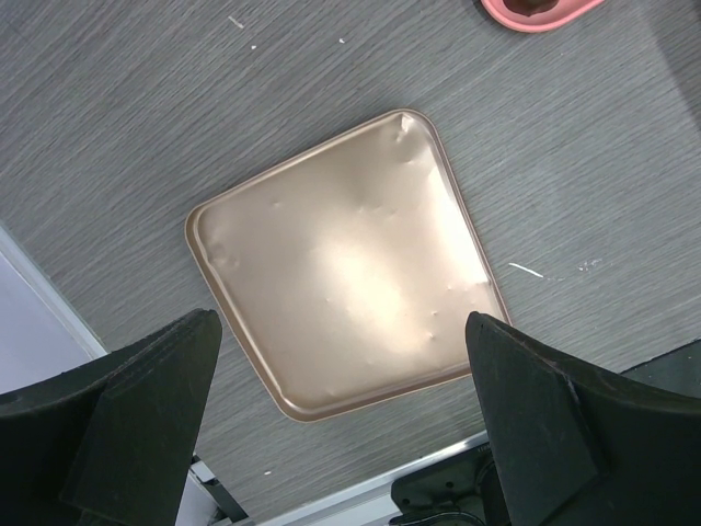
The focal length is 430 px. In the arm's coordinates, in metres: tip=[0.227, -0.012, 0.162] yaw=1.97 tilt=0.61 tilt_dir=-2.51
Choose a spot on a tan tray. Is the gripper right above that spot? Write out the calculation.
Tan tray: at (342, 262)
Going straight down, the gripper lands at: (380, 231)
Gap right in the image ≈ -0.026 m
Gap up in the image ≈ -0.023 m
Image right, in the arm's axes = (cos(yaw), sin(yaw)) = (cos(1.97), sin(1.97)) = (-0.389, 0.921)
Image up, in the arm's axes = (-sin(yaw), cos(yaw)) = (-0.921, -0.389)
Move = gap right * image right + gap up * image up = -0.026 * (-0.389, 0.921) + (-0.023) * (-0.921, -0.389) = (0.031, -0.015) m
New position = tip + move = (0.227, -0.012) + (0.031, -0.015) = (0.258, -0.027) m
Distance to move = sqrt(0.031^2 + (-0.015)^2) = 0.034 m
Lined up (within 0.02 m)? 0.034 >= 0.02, so no
